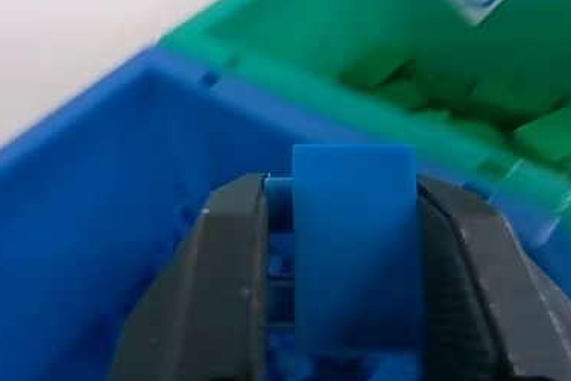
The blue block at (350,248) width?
1.8 cm

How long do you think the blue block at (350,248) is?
3.0 cm

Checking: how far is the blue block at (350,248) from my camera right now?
8.5 cm

